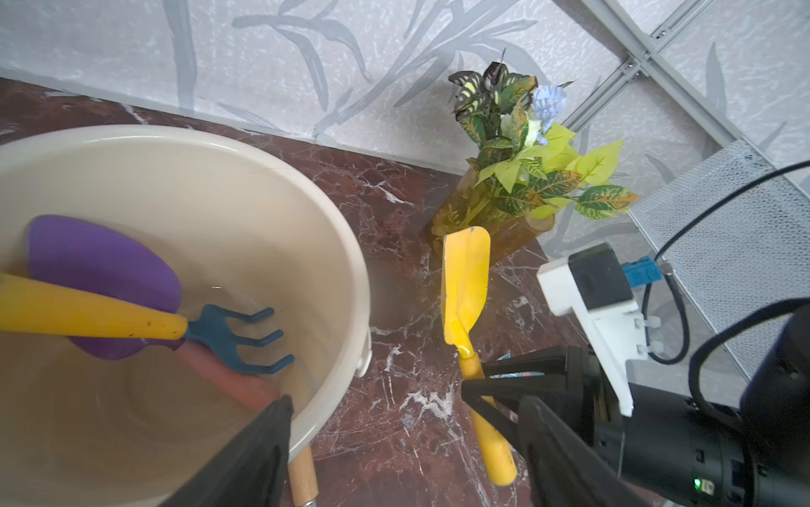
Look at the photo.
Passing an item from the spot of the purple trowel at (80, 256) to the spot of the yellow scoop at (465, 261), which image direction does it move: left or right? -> right
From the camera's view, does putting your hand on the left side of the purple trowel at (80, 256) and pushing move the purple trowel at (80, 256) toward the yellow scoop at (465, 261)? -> yes
